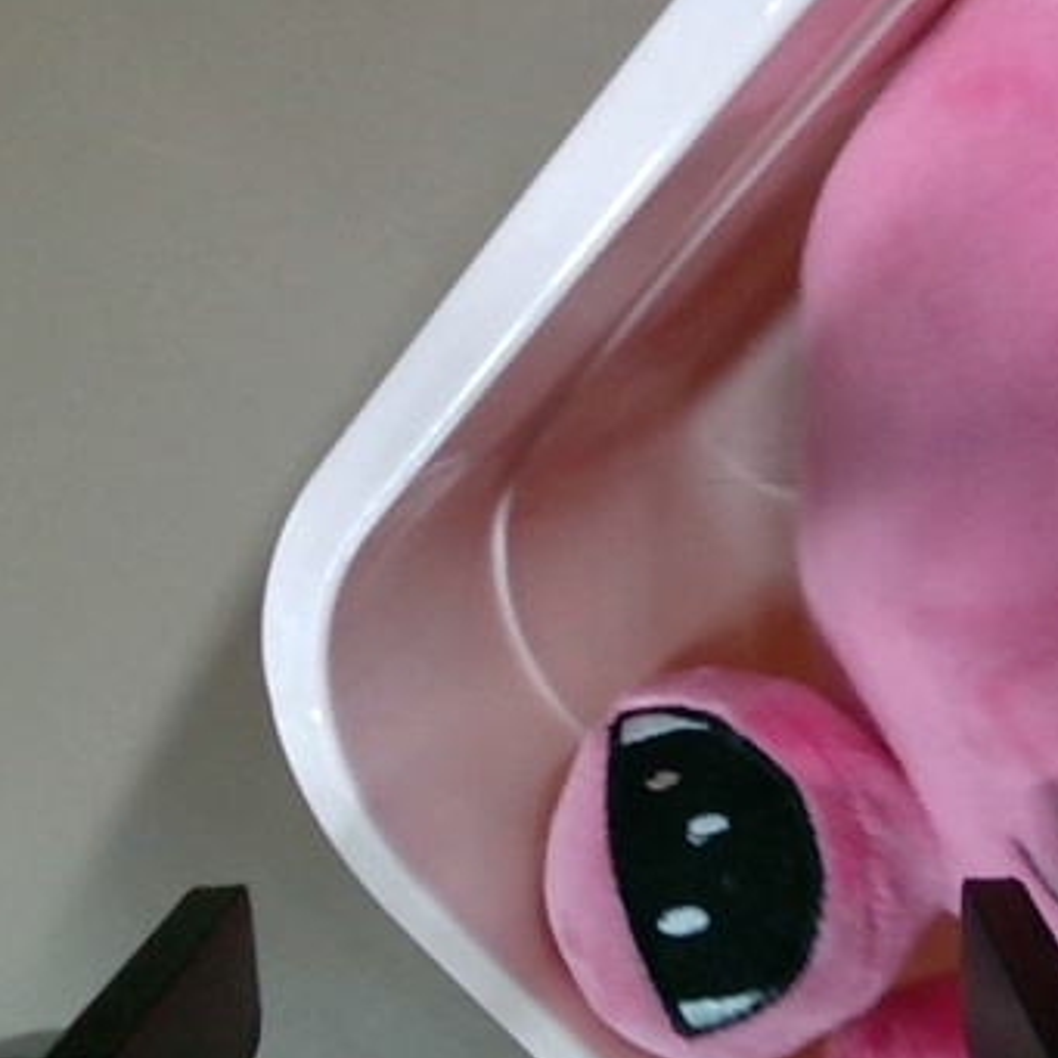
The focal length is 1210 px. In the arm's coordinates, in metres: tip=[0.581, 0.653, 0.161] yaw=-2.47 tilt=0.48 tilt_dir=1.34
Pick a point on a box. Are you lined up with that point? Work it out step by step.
Box: at (547, 516)
Where the gripper would land: (656, 830)
Error right in the picture ≈ -0.046 m
Error up in the picture ≈ 0.019 m
Picture right, in the arm's axes = (cos(yaw), sin(yaw)) = (cos(-2.47), sin(-2.47)) = (-0.783, -0.622)
Picture up, in the arm's axes = (-sin(yaw), cos(yaw)) = (0.622, -0.783)
Move = error right × picture right + error up × picture up = -0.046 × (-0.783, -0.622) + 0.019 × (0.622, -0.783) = (0.048, 0.014) m
Goal = tip + move = (0.581, 0.653) + (0.048, 0.014) = (0.629, 0.667) m
Distance to move = √(0.048² + 0.014²) = 0.050 m
Lined up (within 0.02 m)? 0.050 ≥ 0.02, so no
